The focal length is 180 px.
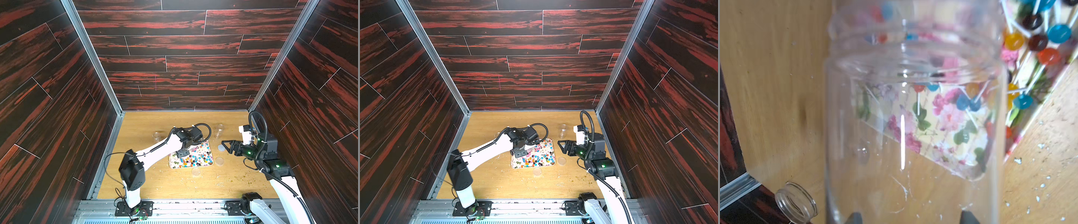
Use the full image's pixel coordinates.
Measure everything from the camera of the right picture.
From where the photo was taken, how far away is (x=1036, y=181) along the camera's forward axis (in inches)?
7.77

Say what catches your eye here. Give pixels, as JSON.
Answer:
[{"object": "small clear jar", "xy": [796, 206]}]

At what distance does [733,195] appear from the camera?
0.567 metres

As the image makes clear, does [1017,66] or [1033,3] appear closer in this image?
[1033,3]

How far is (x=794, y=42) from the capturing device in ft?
0.880

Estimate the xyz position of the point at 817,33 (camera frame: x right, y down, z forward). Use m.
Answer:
(-0.104, -0.096, 0.245)

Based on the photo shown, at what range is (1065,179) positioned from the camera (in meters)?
0.183

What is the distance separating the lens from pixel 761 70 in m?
0.323

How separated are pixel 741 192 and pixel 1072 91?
0.813 m

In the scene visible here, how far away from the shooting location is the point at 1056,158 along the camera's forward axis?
0.180 m

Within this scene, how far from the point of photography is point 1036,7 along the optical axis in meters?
0.139

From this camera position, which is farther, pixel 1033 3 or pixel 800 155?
pixel 800 155

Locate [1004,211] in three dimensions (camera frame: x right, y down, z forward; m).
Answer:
(0.140, 0.123, 0.228)

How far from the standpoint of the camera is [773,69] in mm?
308

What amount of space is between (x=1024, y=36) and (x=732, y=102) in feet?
1.731

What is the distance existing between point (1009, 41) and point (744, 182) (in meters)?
0.757

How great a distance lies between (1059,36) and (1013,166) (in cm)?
13.1

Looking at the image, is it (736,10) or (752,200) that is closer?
(736,10)
